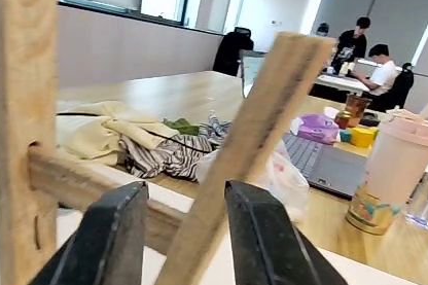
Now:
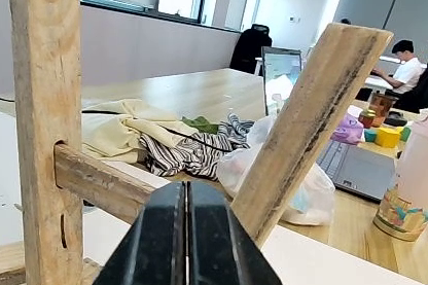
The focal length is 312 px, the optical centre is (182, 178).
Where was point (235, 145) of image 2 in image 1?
[214, 146]
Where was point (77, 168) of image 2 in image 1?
[50, 169]
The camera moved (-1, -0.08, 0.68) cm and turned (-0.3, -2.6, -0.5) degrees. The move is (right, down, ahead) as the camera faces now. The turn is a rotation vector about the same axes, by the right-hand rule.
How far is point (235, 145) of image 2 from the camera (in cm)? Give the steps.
In image 1: (214, 146)
Lens distortion: small
Without the rotation = (214, 146) rotated by (0.3, 2.6, 0.5) degrees = (229, 145)
Parallax in x = 229 - 235 = -6 px, too small to triangulate
Depth by eye ~ 61.4 cm
